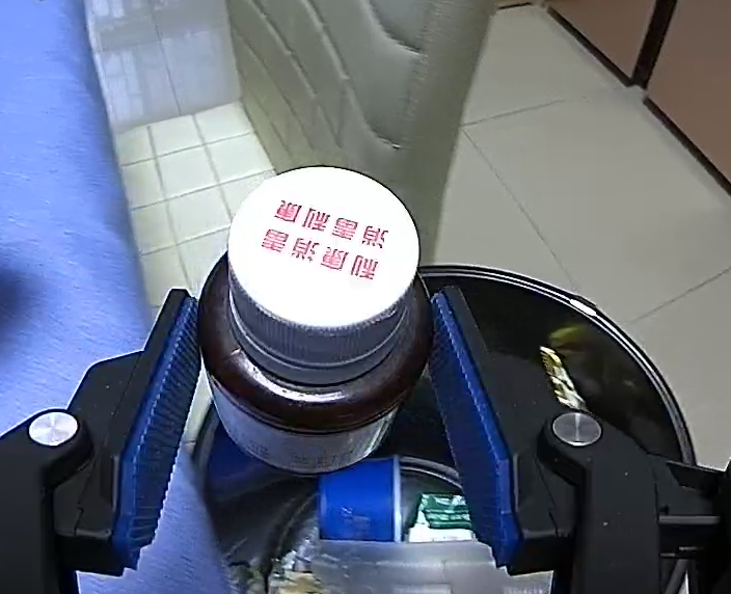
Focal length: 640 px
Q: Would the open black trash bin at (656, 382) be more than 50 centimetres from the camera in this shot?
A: No
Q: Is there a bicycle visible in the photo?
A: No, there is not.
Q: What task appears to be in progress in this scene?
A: The gripper appears to be dropping a bottle into a bin or lifting it out of one.
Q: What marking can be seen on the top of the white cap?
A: The top of the white cap bears red printed Chinese characters.
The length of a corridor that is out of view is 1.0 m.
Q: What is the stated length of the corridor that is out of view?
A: The stated length of the corridor is 1.0 m.
